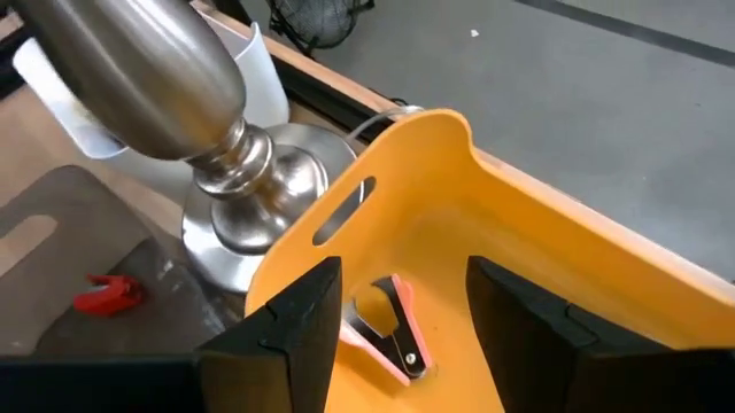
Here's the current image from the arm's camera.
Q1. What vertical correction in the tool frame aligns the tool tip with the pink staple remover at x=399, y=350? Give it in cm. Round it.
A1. down: 9 centimetres

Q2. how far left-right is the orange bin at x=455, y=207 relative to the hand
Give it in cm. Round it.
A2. right: 4 centimetres

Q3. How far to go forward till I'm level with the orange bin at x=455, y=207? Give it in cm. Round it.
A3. 12 centimetres

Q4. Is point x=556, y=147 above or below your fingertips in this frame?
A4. above

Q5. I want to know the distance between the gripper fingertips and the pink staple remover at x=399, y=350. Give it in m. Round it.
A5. 0.11 metres

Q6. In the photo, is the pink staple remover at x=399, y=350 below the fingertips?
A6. yes

